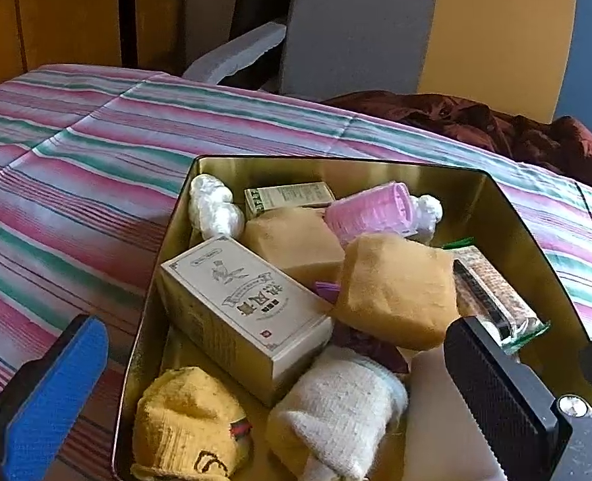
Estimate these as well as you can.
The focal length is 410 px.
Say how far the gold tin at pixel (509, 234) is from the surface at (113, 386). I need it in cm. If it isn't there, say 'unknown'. 32.5 centimeters
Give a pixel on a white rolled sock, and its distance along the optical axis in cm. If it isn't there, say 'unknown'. (339, 419), 17.7 centimeters
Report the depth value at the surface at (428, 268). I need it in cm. 23.5 centimeters
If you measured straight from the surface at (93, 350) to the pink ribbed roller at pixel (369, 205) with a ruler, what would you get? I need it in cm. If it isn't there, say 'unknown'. 23.4 centimeters
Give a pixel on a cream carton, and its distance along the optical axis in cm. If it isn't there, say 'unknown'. (244, 311), 21.4 centimeters
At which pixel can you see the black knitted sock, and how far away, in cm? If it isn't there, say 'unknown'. unknown
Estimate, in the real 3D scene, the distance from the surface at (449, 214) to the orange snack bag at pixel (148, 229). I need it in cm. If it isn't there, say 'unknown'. unknown
